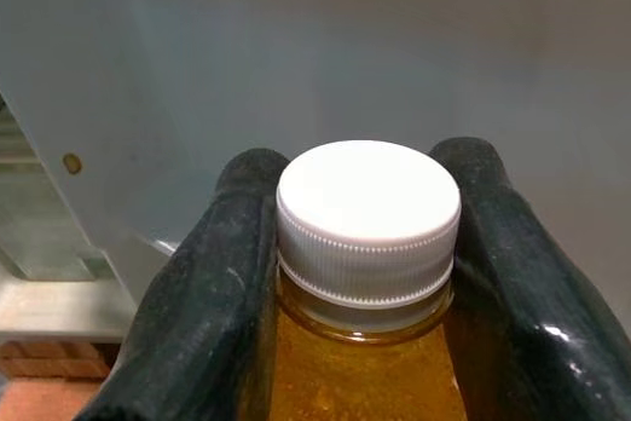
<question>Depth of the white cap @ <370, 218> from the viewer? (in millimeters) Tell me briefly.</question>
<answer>The z-distance from the camera to the white cap @ <370, 218> is 66 mm.</answer>
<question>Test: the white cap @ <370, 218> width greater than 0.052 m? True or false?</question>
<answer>false</answer>
